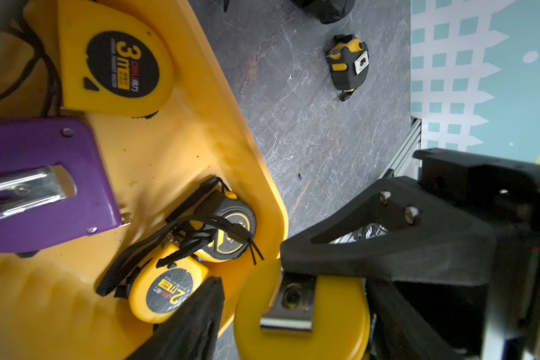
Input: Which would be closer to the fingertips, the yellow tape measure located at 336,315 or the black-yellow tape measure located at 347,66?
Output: the yellow tape measure
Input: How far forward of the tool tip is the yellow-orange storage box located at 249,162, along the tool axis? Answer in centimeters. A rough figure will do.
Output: 11 centimeters
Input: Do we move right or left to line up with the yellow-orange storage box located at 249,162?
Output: left
